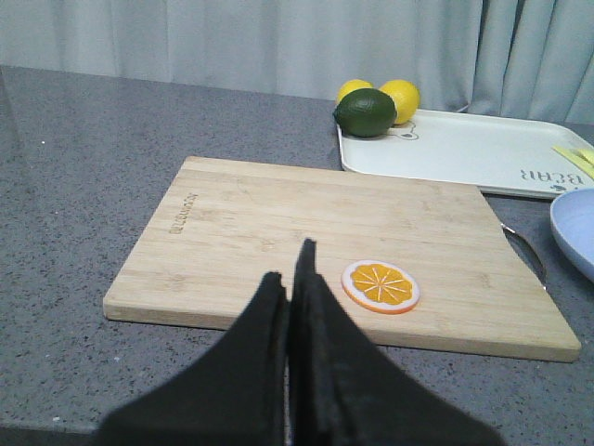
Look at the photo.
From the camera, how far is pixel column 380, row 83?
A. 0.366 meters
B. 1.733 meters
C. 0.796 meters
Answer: C
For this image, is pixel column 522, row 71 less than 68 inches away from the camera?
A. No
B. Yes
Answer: B
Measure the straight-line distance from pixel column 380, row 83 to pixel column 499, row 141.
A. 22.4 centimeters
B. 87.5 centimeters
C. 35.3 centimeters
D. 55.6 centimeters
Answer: A
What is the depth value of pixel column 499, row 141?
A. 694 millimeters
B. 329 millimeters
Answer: A
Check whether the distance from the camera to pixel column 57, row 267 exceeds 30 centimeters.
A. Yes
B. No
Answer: A
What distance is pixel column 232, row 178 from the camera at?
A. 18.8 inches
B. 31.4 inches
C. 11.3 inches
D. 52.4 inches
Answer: A
